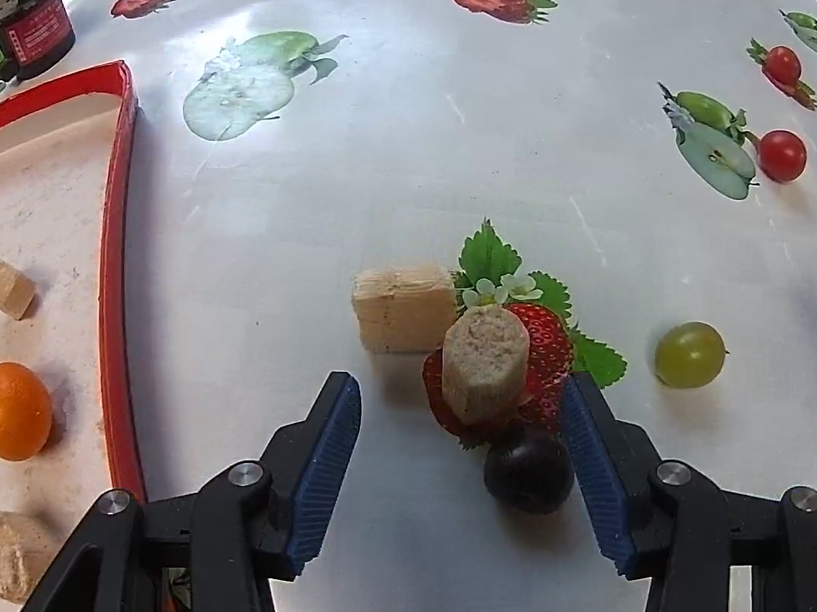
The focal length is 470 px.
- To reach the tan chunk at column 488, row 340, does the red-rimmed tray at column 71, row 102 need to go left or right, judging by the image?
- Right
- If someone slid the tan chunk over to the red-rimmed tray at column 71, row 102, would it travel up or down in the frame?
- Up
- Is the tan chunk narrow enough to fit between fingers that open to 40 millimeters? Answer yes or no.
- Yes
